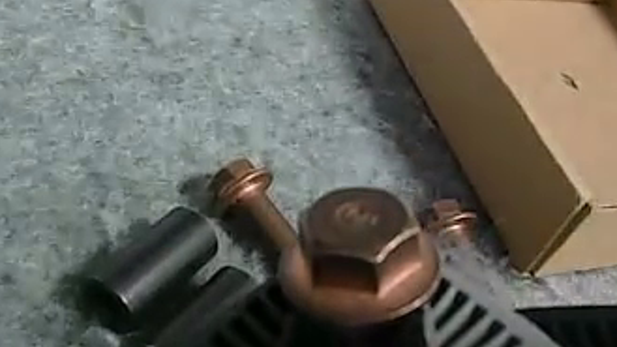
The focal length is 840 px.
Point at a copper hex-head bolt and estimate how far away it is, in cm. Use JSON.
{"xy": [368, 265], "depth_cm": 10.1}
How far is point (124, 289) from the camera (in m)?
0.20
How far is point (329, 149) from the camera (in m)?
0.27
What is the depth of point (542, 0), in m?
0.38
